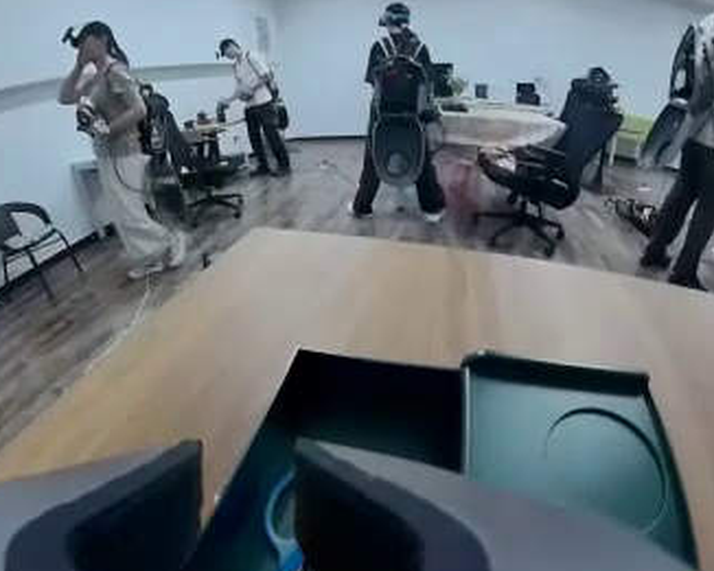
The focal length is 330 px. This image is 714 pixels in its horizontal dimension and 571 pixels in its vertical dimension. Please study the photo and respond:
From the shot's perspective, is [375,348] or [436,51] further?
[436,51]

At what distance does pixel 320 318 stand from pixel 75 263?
8.080 feet

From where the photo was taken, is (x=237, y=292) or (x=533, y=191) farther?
(x=533, y=191)

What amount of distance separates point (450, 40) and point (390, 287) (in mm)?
5416

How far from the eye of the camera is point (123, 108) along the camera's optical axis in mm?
1327

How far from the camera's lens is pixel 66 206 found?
1.97 meters

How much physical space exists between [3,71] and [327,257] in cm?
282.1

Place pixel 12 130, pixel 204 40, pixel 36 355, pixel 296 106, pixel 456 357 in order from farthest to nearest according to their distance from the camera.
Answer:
1. pixel 296 106
2. pixel 204 40
3. pixel 12 130
4. pixel 36 355
5. pixel 456 357

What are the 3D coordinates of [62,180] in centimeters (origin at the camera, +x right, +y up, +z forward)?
(-231.8, 89.8, 188.5)

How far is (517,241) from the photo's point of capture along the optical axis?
224.8 cm

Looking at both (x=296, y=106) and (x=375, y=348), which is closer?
(x=375, y=348)

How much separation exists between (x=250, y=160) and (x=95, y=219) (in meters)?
2.58

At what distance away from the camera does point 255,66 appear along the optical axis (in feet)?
9.90

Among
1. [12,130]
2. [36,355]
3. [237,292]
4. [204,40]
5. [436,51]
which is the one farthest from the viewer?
[436,51]

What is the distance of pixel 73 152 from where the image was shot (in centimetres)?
193.5

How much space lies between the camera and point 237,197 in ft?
9.66

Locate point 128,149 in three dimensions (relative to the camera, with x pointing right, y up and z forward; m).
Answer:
(-1.231, 0.790, 1.455)

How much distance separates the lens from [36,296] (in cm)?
155.4

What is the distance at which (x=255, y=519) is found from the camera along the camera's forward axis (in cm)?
18.1

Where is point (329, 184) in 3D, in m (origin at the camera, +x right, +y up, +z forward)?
(-0.250, 1.031, 3.330)

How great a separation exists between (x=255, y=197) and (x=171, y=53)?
1.92 m

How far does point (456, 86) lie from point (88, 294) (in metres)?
3.18

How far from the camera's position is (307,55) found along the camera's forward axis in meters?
4.66
